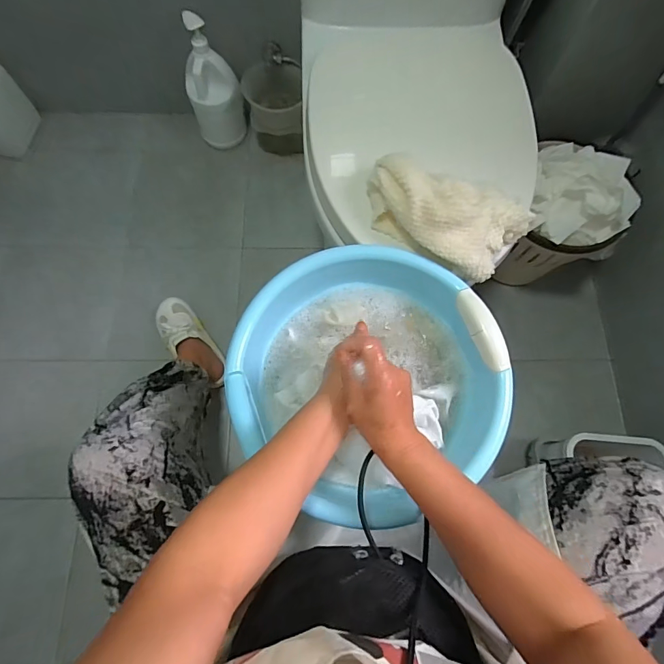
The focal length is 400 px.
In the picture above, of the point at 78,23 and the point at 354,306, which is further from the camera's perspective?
the point at 78,23

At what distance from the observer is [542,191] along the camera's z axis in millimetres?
798

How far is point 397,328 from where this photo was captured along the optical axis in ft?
1.88

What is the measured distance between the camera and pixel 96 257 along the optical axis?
3.289 feet

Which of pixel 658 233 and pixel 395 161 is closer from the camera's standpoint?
pixel 395 161

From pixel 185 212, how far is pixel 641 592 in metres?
1.12

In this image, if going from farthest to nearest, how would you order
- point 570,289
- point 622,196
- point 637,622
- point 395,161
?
point 570,289 > point 622,196 > point 395,161 > point 637,622

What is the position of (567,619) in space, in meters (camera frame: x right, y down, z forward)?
(0.176, 0.215, 0.301)

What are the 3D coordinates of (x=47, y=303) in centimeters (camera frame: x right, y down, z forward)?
(-68.6, -7.0, 96.9)

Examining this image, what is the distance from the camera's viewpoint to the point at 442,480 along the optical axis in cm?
37.7

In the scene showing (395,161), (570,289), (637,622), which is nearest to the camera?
(637,622)

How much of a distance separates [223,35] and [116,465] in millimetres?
971

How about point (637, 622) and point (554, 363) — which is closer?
point (637, 622)

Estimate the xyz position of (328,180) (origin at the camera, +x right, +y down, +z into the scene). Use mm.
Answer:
(-6, -225, 597)

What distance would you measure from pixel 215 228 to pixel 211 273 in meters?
0.13

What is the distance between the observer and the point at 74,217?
40.79 inches

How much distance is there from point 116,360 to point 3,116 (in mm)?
732

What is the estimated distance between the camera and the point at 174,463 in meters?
0.54

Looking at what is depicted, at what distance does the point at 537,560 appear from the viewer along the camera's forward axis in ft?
1.08

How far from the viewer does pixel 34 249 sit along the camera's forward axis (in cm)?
101.5

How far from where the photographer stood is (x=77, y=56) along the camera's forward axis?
3.544 ft

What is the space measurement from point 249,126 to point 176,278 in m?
0.48

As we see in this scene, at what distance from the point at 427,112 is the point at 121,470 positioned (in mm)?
722
